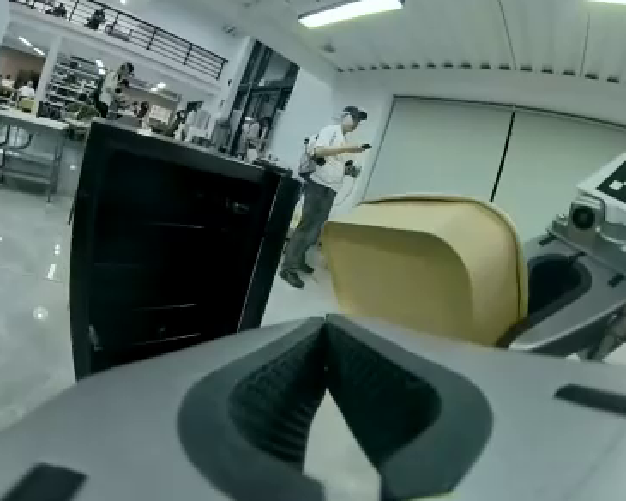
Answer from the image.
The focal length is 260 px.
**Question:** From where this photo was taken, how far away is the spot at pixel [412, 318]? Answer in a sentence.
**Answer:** In camera coordinates, the spot at pixel [412, 318] has a depth of 16.2 centimetres.

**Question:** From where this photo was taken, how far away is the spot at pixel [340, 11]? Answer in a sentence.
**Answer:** In camera coordinates, the spot at pixel [340, 11] has a depth of 165.7 centimetres.

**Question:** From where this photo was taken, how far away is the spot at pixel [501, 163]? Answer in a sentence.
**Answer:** In camera coordinates, the spot at pixel [501, 163] has a depth of 251.7 centimetres.

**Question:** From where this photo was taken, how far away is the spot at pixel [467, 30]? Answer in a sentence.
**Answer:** In camera coordinates, the spot at pixel [467, 30] has a depth of 169.6 centimetres.

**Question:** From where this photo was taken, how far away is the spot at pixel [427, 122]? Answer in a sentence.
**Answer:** In camera coordinates, the spot at pixel [427, 122] has a depth of 303.9 centimetres.

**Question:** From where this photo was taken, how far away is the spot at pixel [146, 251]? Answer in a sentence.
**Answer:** In camera coordinates, the spot at pixel [146, 251] has a depth of 51.7 centimetres.

